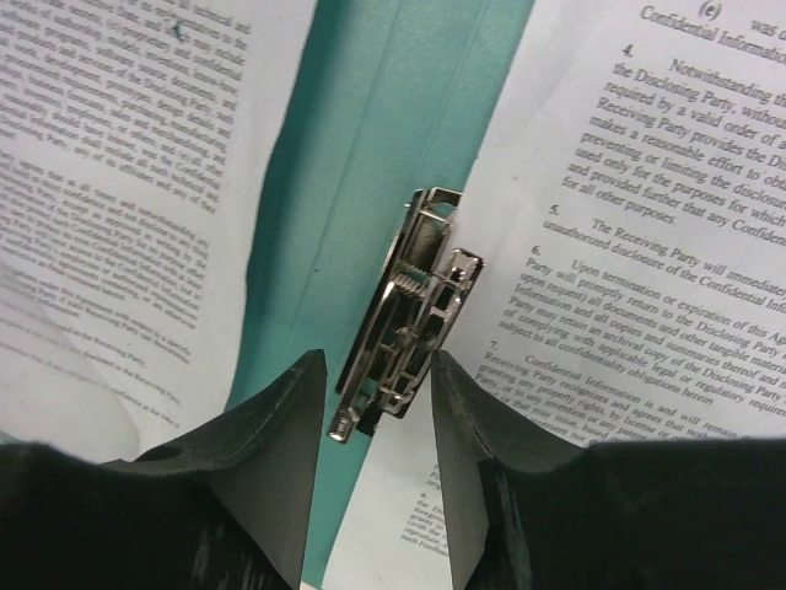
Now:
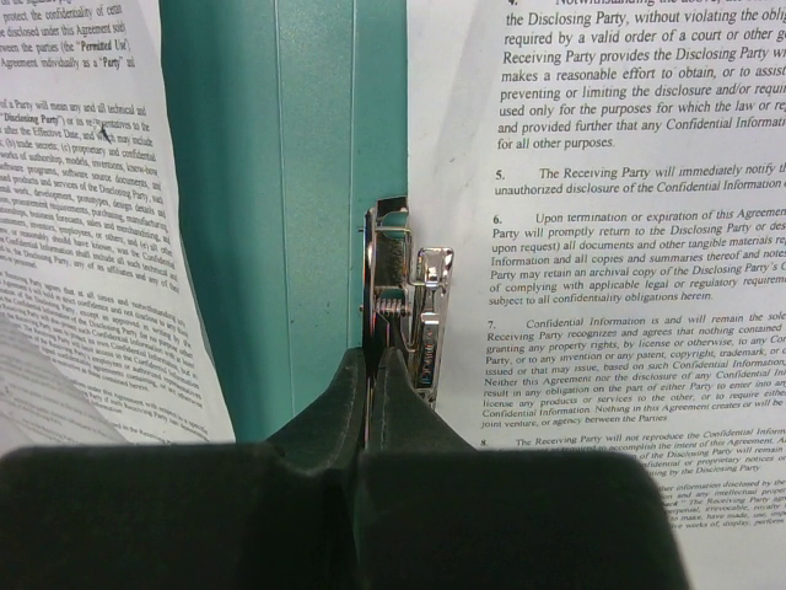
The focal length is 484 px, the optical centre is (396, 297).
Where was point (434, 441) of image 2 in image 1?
on the gripper
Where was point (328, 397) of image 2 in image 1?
on the gripper
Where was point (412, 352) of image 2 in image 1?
moved
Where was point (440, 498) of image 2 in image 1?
on the gripper
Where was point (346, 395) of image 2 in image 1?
on the gripper
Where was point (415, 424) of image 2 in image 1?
on the gripper
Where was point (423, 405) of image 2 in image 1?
on the gripper
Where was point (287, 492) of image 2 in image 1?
on the gripper
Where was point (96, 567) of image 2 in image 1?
on the gripper
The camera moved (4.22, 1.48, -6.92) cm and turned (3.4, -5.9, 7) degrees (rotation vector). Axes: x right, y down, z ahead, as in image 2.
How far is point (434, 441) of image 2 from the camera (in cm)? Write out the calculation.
Match in image 1: it moves with the camera, so can't triangulate
Depth ≈ 8.0 cm
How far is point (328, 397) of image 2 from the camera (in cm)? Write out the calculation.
Match in image 1: it moves with the camera, so can't triangulate
Depth ≈ 10.4 cm
